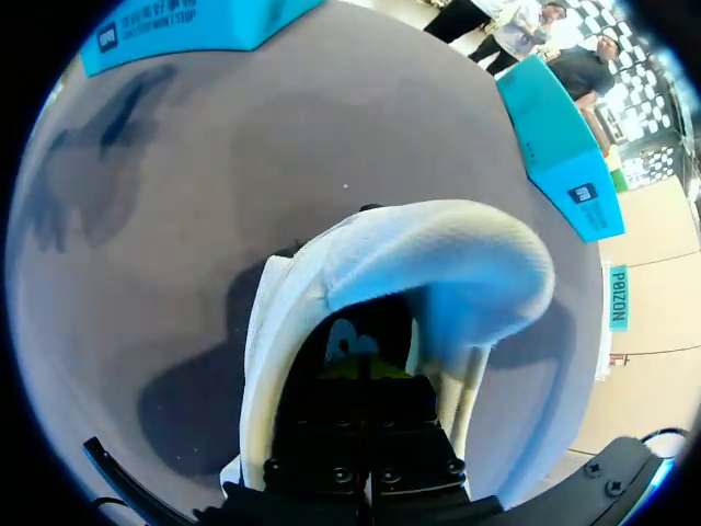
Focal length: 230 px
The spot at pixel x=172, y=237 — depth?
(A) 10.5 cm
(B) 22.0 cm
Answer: (A)
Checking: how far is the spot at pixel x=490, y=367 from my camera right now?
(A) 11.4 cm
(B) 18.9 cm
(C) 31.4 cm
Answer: (B)
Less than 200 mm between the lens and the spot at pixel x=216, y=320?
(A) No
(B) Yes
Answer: (B)
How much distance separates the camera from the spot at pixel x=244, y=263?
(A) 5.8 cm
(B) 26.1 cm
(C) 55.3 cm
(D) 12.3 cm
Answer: (D)
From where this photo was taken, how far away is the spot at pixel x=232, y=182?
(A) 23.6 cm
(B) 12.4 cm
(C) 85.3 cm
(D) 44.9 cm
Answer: (B)
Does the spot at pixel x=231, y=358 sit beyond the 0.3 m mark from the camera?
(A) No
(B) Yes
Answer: (A)
